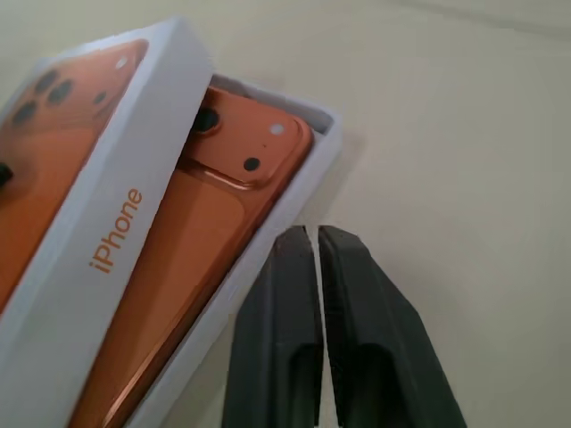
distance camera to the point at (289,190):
139 millimeters
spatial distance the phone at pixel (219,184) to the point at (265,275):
75 millimeters
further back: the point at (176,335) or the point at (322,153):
The point at (322,153)
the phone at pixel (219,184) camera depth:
139 millimeters
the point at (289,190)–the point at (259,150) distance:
21 millimeters
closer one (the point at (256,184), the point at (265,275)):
The point at (265,275)
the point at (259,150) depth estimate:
144 millimeters
